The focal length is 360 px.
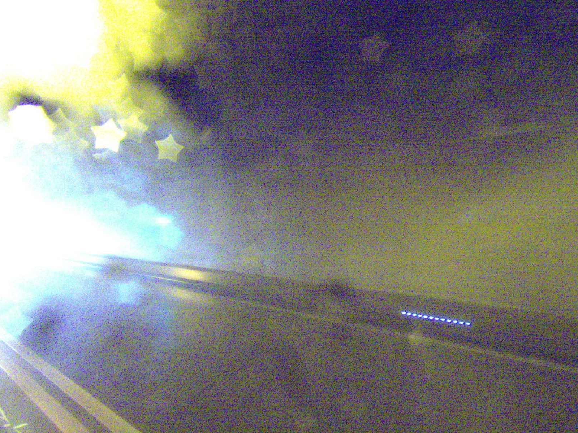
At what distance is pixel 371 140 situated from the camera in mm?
6751

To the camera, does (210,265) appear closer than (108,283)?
Yes

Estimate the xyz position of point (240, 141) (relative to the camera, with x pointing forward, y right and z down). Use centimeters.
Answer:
(901, -124, -184)

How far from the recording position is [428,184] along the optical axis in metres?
6.18

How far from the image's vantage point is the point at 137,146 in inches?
468

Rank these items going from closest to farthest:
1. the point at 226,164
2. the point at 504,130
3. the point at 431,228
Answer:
the point at 504,130, the point at 431,228, the point at 226,164

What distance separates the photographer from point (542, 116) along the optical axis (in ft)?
16.9

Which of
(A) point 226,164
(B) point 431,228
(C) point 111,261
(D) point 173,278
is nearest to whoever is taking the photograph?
(B) point 431,228

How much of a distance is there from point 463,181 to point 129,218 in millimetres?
11183

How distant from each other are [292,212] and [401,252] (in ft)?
8.71

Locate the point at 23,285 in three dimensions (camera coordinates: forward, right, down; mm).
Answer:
(8320, -6286, 1601)

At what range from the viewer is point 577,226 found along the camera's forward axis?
16.2 feet

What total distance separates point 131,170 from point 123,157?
63cm

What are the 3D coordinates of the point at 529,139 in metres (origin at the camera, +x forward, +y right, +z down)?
(5.31, 3.46, -1.08)

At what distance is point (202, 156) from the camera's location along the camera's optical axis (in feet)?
32.9

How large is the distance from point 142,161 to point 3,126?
6.04 meters

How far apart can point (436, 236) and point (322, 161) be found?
2.67 m

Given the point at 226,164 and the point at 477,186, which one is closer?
the point at 477,186

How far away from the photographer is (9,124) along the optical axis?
12836 millimetres

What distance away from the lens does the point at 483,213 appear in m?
5.70

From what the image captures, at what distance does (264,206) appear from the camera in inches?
341

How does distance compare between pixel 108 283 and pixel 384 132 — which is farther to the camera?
pixel 108 283

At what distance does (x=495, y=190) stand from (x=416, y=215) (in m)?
1.25
